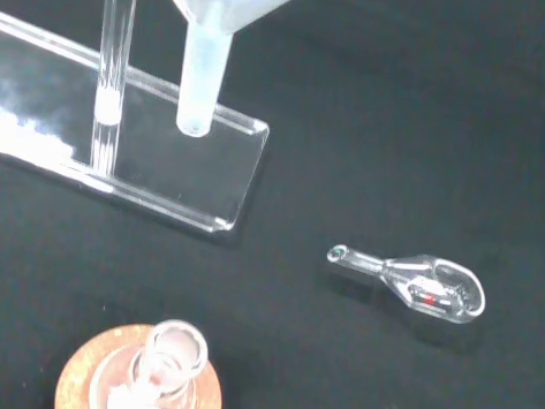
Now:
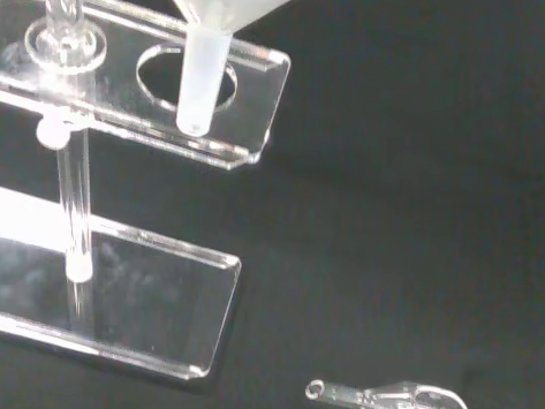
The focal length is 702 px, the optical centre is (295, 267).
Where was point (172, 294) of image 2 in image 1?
[199, 149]
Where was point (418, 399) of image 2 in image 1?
[436, 273]
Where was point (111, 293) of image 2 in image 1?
[138, 140]
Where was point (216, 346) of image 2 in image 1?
[241, 203]
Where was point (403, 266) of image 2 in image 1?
[426, 154]
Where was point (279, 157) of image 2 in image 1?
[309, 34]
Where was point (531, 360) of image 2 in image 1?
[542, 254]
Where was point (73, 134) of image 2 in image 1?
out of view
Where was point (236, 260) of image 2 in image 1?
[265, 127]
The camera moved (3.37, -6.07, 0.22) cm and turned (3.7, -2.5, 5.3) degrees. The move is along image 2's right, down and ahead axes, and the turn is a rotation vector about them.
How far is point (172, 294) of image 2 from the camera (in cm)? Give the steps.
Match in image 1: (199, 149)
Lens distortion: small
Corrected for the turn = (199, 149) rotated by (-3.7, 2.5, -5.3) degrees = (222, 203)
Disparity in y = 203 - 294 = -91 px
Pixels from centre = 203 - 267 = -64 px
Depth = (focal length * move down - pixels from centre * move ahead) / disparity = (702 * (-6.07) - (-64) * 0.22) / (-91) = (-4261.14 - (-14.08)) / (-91) = -4247.06 / (-91) = 46.7 cm
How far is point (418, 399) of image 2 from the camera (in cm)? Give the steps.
Match in image 1: (436, 273)
Lens distortion: small
Corrected for the turn = (436, 273) rotated by (-3.7, 2.5, -5.3) degrees = (471, 304)
Disparity in y = 304 - 399 = -95 px
Pixels from centre = 304 - 267 = 37 px
Depth = (focal length * move down - pixels from centre * move ahead) / disparity = (702 * (-6.07) - 37 * 0.22) / (-95) = (-4261.14 - 8.14) / (-95) = -4269.28 / (-95) = 44.9 cm
